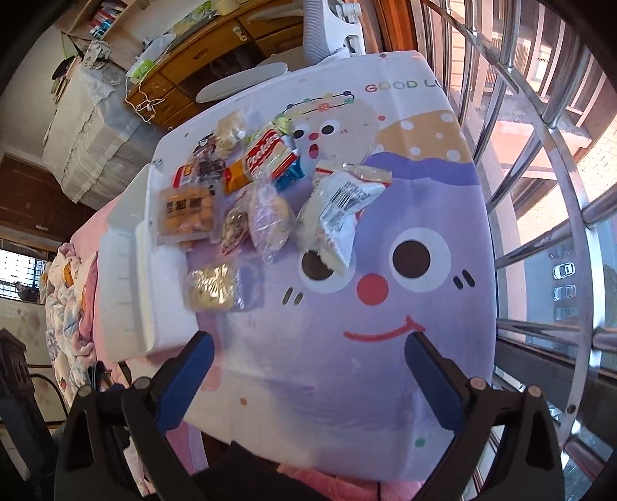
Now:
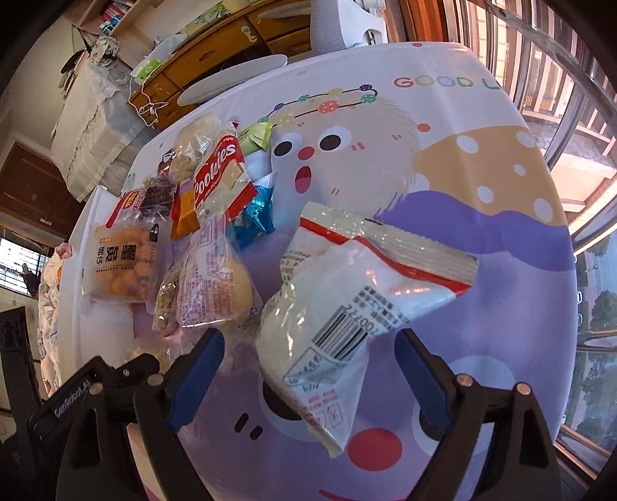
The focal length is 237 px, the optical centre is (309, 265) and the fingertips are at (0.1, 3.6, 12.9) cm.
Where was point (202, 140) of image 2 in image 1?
[239, 129]
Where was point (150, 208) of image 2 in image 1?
[207, 174]
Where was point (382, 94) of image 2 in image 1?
[357, 97]
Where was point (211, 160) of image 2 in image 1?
[260, 143]
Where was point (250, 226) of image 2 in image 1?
[288, 175]
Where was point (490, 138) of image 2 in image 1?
[422, 120]
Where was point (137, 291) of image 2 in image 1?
[203, 227]
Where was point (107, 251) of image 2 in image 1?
[176, 203]
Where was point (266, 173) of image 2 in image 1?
[293, 148]
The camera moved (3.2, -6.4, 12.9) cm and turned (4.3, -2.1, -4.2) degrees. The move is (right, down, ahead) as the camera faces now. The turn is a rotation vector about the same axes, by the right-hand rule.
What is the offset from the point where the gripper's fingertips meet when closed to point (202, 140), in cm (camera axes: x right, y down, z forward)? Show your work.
Same point in image 1: (239, 129)
Lens distortion: too large to triangulate
Depth ~ 21.2 cm
Right of the camera ~ -11.7 cm
Down from the camera ~ -13.6 cm
Offset = (right, down, depth) - fingertips = (-11.7, -13.6, 21.2) - (0.1, 3.6, 12.9) = (-11.8, -17.2, 8.3) cm
Is that point where the fingertips would close? no
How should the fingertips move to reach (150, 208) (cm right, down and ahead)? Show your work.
Same point in image 1: (207, 174)
Lens distortion: too large to triangulate
Depth ~ 20.2 cm
Right of the camera ~ -16.7 cm
Down from the camera ~ -6.0 cm
Offset = (right, down, depth) - fingertips = (-16.7, -6.0, 20.2) - (0.1, 3.6, 12.9) = (-16.8, -9.6, 7.3) cm
Is that point where the fingertips would close? no
